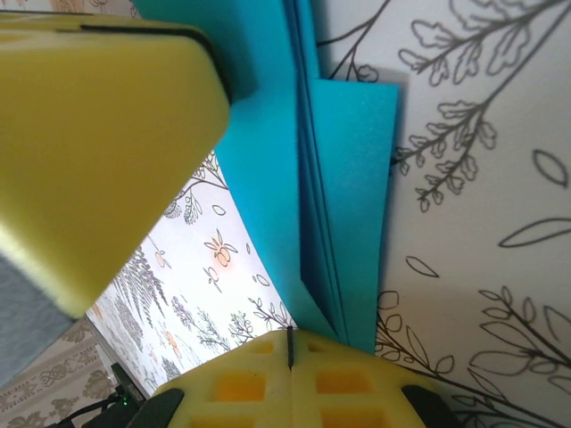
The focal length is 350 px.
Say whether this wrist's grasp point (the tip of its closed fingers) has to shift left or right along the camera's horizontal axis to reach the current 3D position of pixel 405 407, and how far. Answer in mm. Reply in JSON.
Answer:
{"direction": "right", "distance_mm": 18}

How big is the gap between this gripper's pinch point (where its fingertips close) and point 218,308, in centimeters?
4.6

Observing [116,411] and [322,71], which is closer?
[322,71]

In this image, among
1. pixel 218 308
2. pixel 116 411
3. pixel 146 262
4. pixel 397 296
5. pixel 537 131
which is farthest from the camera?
pixel 116 411

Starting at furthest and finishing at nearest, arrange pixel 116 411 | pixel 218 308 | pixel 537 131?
pixel 116 411 → pixel 218 308 → pixel 537 131

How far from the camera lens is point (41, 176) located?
3.9cm

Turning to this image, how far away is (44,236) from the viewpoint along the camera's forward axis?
4.0cm

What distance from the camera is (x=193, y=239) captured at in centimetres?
12.3

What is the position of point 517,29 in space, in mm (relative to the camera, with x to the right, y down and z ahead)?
(24, -20, 37)

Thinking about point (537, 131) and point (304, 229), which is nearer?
point (537, 131)

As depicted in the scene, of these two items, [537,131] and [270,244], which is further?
[270,244]

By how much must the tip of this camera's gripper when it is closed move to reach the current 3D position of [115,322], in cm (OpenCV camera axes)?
(-18.1, 7.8, 26.8)

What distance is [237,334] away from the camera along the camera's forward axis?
0.410 ft

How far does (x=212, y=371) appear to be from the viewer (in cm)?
6.8

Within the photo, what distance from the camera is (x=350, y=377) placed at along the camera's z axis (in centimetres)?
7.0

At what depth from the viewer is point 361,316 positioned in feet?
0.233

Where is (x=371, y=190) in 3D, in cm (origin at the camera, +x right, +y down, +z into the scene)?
(1.4, -0.4, 5.7)

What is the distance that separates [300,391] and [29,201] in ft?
0.165

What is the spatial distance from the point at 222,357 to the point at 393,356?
3.5cm

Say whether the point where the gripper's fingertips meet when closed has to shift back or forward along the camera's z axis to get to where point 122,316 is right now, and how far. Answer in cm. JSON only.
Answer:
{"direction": "forward", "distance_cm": 21.8}

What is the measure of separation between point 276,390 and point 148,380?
1.097 feet

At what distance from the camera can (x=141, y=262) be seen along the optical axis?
0.189m

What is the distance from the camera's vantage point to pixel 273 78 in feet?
0.197

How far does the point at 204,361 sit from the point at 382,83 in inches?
6.25

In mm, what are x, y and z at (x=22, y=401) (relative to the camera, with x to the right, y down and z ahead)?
(-483, 342, 628)

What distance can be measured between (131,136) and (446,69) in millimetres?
41
